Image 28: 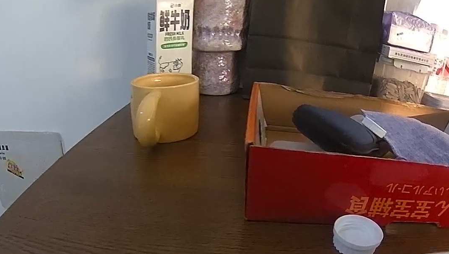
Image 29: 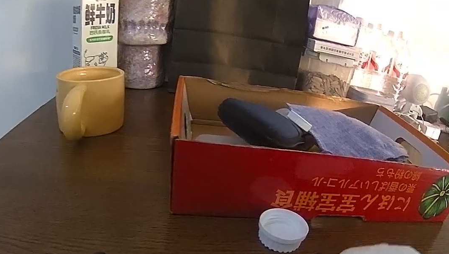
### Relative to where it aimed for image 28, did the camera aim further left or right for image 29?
right

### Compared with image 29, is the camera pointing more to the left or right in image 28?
left

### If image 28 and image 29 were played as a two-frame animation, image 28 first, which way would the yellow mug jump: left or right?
left

